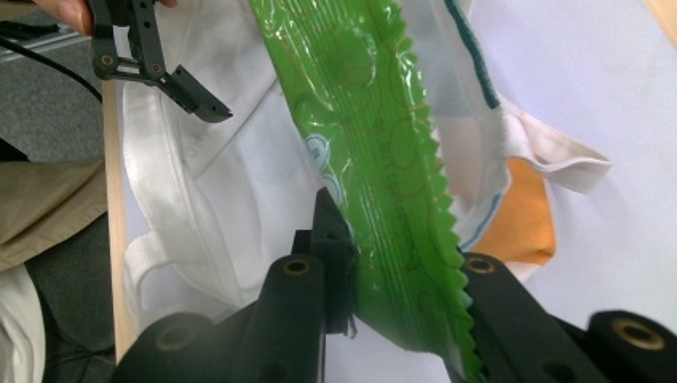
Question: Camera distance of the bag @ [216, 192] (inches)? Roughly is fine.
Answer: 11 inches.

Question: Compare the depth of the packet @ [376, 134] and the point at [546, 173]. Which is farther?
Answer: The point at [546, 173].

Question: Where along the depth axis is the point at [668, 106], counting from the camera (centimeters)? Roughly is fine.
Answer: 29 centimeters.

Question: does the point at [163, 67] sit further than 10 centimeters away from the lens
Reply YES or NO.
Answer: YES.

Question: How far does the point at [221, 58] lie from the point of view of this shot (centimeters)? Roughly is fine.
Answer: 28 centimeters.

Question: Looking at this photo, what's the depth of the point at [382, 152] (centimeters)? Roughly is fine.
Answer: 8 centimeters.

